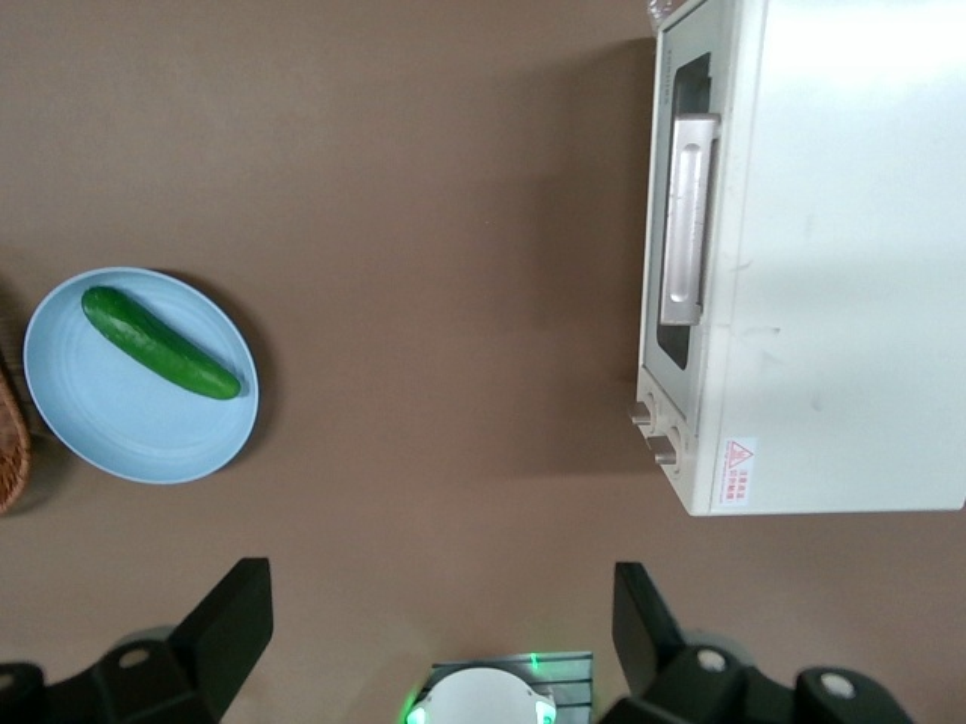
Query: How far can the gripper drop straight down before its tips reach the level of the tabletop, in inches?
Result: 17.3 inches.
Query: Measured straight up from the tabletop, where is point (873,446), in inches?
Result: 8.2 inches.
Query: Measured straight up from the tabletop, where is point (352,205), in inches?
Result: 0.0 inches.
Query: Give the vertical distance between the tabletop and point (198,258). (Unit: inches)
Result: 0.0 inches.
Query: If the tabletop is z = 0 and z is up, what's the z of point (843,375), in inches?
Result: 8.2 inches.
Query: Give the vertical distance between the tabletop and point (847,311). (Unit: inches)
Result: 8.2 inches.
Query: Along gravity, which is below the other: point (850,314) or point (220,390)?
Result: Point (220,390).
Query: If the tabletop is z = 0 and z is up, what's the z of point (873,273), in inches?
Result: 8.2 inches.
